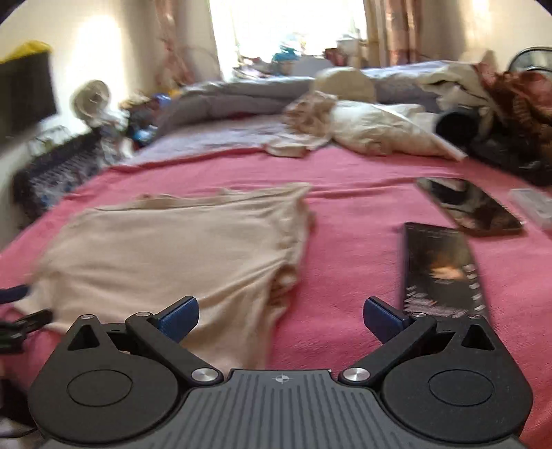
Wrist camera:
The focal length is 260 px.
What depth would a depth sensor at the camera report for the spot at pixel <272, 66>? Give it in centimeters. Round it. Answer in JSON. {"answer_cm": 246}
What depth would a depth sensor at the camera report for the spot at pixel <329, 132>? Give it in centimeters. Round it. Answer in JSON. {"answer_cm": 59}
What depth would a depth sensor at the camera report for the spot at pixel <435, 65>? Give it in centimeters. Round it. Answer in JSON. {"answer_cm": 93}
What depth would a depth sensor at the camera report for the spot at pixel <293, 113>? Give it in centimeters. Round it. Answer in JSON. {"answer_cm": 76}
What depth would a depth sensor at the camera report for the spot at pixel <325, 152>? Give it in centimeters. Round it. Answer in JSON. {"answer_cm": 52}
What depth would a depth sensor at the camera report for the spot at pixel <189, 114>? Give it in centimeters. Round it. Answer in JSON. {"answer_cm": 100}
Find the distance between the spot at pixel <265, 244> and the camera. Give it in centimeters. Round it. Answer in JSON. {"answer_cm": 23}
